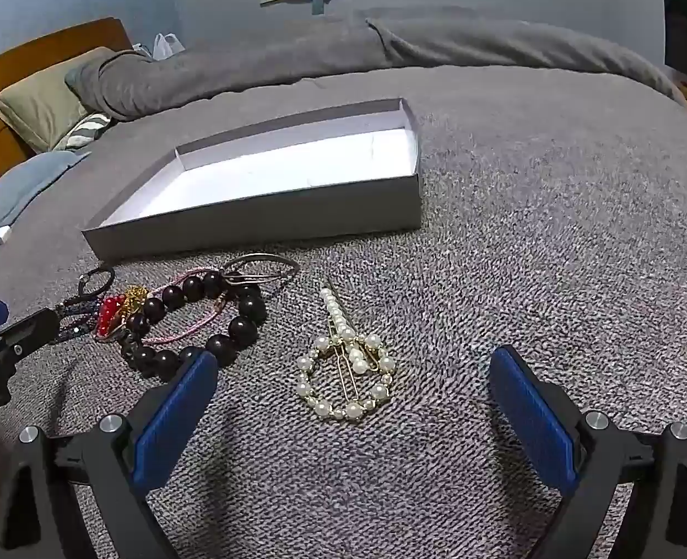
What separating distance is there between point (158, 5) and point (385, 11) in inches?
68.26

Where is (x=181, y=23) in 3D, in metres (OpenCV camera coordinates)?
(-1.195, -1.821, 1.719)

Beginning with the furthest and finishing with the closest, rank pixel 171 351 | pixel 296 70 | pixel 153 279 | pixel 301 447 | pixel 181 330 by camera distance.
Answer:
pixel 296 70
pixel 153 279
pixel 181 330
pixel 171 351
pixel 301 447

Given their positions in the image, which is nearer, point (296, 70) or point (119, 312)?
point (119, 312)

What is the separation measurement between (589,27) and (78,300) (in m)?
2.859

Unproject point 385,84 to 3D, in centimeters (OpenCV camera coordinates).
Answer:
(7.0, -32.5, 49.8)

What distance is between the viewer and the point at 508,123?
294 millimetres

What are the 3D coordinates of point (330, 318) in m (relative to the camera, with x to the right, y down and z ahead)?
(-0.006, 0.018, 0.160)

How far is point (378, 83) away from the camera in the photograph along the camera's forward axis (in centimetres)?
50.7

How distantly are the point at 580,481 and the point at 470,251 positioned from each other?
13.9cm

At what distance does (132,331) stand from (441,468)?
0.179 metres

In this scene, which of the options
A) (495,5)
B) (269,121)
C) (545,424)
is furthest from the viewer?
(495,5)

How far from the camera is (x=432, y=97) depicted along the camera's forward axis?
15.85 inches

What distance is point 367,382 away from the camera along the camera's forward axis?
12.9 centimetres

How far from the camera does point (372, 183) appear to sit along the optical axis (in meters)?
0.180

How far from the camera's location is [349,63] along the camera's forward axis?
2.106 feet

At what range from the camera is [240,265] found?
211mm

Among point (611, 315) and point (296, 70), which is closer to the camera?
point (611, 315)

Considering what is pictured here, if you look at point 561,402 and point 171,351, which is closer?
point 561,402

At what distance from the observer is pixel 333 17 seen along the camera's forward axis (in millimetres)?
969

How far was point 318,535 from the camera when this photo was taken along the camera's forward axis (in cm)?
9.1

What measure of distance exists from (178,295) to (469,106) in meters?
0.373

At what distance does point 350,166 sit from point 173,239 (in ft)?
0.517
